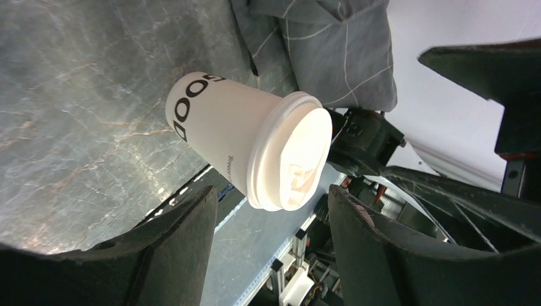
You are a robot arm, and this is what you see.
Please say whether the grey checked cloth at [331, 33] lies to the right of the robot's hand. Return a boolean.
True
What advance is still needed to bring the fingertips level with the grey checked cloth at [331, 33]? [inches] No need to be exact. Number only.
8
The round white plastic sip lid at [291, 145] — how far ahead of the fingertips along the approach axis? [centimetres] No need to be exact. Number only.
4
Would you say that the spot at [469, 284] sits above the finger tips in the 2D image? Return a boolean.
False
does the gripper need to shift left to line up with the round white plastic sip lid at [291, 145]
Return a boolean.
False
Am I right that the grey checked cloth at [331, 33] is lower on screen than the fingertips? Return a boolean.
False
